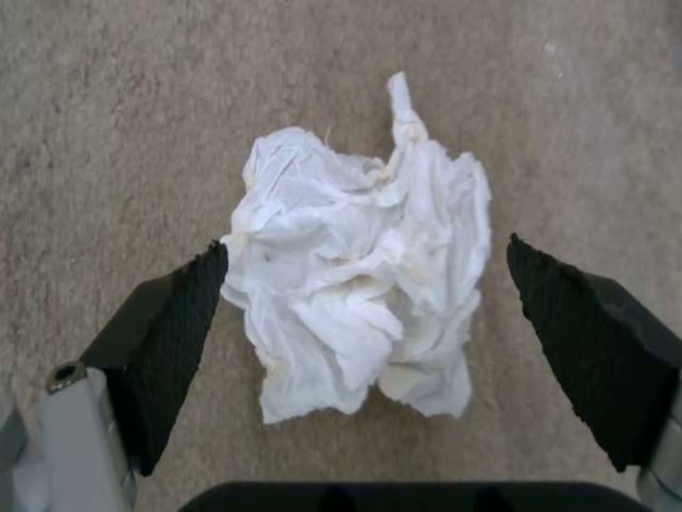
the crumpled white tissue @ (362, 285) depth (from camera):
132 millimeters
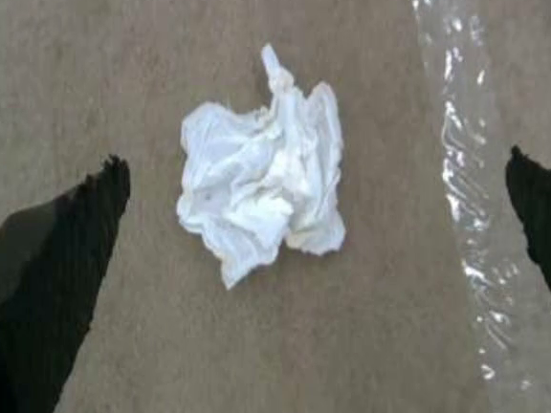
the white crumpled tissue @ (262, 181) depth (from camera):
282 millimeters
